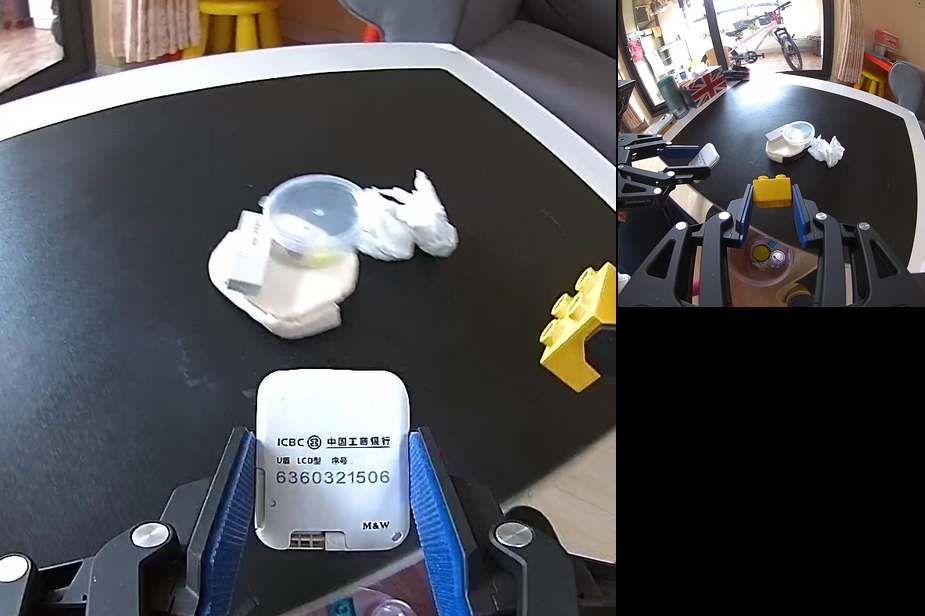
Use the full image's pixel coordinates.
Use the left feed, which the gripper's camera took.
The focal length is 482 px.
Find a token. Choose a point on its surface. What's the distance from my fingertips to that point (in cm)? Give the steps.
Where the fingertips would meet: at (331, 452), depth: about 13.1 cm
Token: at (332, 462), depth: about 11.7 cm
Ahead = object depth - fingertip depth = 11.7 - 13.1 = -1.4 cm
Right of the fingertips: about 0.0 cm
Down from the fingertips: about -0.1 cm
Straight-line distance = sqrt(ahead^2 + right^2 + down^2) = sqrt((-1.4)^2 + 0.0^2 + (-0.1)^2) = 1.4 cm
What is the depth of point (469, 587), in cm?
6.9
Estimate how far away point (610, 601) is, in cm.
6.2
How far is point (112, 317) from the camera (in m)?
0.25
